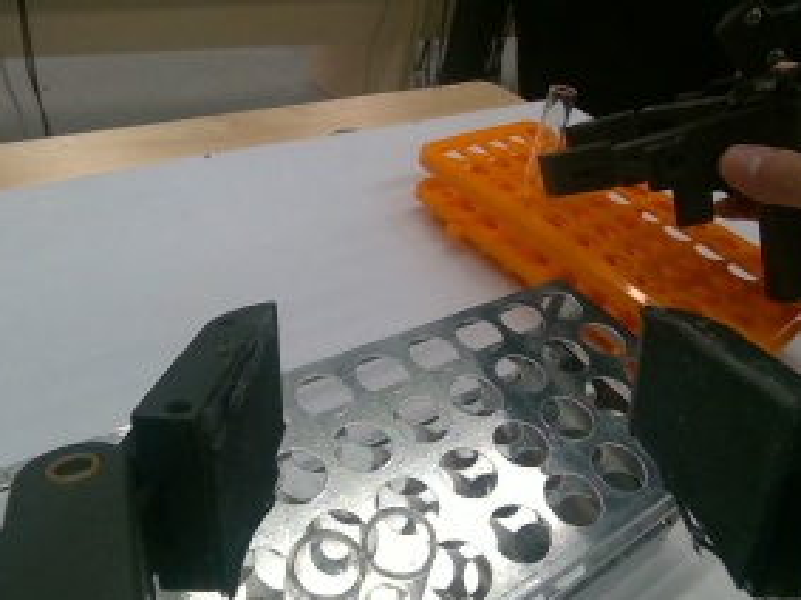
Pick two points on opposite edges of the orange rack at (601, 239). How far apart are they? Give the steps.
True size ≈ 24.4 cm
Edges: (425, 145), (783, 344)
Size in the image = √((783 - 425)² + (344 - 145)²) = 410 px
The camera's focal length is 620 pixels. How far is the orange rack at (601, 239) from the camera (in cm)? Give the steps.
Distance from the camera = focal length × true size / size in the image = 620 × 24.4 / 410 = 36.9 cm
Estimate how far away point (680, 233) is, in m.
0.385
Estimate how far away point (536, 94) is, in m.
1.488
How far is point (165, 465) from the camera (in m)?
0.071
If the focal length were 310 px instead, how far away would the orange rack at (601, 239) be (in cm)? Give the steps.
Distance from the camera = focal length × true size / size in the image = 310 × 24.4 / 410 = 18.4 cm
